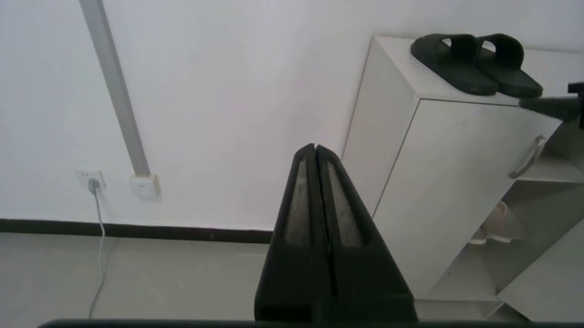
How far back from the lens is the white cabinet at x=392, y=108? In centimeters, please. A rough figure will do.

That's 44 centimeters.

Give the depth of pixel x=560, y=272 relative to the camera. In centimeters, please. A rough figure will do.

It's about 61 centimeters away.

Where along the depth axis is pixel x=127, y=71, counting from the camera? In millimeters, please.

It's roughly 594 millimeters from the lens.

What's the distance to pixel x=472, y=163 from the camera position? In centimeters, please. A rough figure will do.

Somewhere near 44 centimeters.

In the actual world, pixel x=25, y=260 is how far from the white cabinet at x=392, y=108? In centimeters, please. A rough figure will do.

The distance is about 103 centimeters.

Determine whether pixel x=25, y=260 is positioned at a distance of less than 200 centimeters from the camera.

Yes

